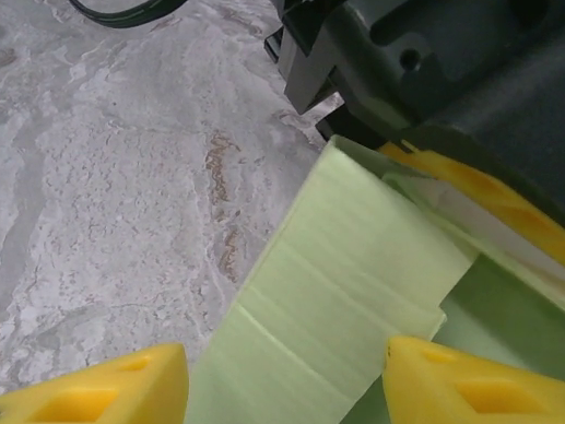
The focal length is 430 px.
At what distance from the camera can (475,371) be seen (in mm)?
74

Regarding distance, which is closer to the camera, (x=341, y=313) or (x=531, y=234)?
(x=531, y=234)

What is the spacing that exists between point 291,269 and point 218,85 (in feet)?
0.86

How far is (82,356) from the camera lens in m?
0.16

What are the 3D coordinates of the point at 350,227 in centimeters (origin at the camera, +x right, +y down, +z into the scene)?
(1.4, 0.3, 9.0)

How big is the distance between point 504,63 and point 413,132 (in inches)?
0.62

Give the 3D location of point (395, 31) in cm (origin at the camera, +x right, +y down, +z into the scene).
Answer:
(1.7, -2.7, 6.2)

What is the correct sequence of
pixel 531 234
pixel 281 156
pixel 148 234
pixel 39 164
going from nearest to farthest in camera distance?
pixel 531 234 → pixel 148 234 → pixel 39 164 → pixel 281 156

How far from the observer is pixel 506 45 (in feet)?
0.21

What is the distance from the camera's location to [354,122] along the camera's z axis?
0.12 meters

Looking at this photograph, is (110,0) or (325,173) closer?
(325,173)

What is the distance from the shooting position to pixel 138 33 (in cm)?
38.3

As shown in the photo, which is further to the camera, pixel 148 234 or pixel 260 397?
pixel 148 234

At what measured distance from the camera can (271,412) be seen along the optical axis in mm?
105

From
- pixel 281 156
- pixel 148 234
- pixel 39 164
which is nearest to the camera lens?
pixel 148 234

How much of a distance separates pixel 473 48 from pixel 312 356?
71 mm

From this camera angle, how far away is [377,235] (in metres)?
0.09

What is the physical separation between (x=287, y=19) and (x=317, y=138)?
0.22m

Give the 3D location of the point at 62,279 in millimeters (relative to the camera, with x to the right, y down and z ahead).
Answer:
(-94, 29, 181)

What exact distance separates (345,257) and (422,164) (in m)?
0.03

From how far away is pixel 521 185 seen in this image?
5.7cm

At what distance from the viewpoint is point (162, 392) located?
0.08 m

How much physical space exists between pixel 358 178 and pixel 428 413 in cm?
4.4
